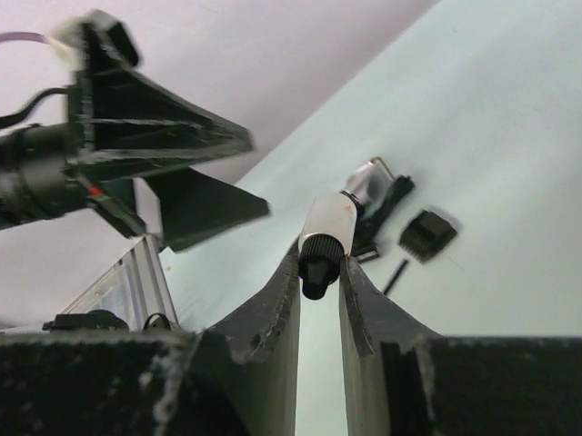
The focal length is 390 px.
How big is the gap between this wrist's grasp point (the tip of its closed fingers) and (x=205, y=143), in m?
0.100

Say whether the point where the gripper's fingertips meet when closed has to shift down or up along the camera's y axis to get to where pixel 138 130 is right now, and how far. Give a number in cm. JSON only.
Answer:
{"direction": "up", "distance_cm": 6.3}

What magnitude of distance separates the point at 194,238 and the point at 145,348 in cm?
25.8

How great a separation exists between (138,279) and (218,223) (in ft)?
1.438

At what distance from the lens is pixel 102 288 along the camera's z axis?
71.4cm

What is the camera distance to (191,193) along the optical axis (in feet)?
0.975

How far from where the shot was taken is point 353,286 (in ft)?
0.350

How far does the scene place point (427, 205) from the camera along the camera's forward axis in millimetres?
429

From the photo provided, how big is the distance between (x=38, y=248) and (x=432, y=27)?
0.739 m

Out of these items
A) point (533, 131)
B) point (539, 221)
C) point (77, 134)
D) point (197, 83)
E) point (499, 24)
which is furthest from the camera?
point (197, 83)

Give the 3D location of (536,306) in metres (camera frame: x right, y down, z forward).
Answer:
(0.207, 0.075, 0.311)

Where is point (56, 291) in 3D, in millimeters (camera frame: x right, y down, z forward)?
(-415, 131, 726)

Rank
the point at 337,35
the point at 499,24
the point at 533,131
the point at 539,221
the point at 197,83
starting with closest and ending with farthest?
the point at 539,221 < the point at 533,131 < the point at 499,24 < the point at 197,83 < the point at 337,35

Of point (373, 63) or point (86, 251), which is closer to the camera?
point (373, 63)

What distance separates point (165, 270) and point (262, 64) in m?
0.372

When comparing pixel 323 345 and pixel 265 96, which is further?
pixel 265 96

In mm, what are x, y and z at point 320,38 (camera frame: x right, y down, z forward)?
(52, -311, 675)

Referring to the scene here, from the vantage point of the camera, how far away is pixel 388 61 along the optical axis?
62.8 centimetres

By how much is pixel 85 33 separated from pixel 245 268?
0.360 metres

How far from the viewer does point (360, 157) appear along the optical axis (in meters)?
0.534

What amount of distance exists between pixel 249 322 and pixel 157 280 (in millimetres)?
592

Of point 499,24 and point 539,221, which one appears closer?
point 539,221

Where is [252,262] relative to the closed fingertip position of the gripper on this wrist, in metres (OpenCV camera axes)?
(-0.063, 0.043, 0.387)

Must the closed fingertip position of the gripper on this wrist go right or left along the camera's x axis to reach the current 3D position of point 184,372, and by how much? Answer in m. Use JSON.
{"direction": "left", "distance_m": 0.021}

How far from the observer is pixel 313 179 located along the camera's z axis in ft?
1.848

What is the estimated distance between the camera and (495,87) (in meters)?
0.471

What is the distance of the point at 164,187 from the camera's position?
0.984ft
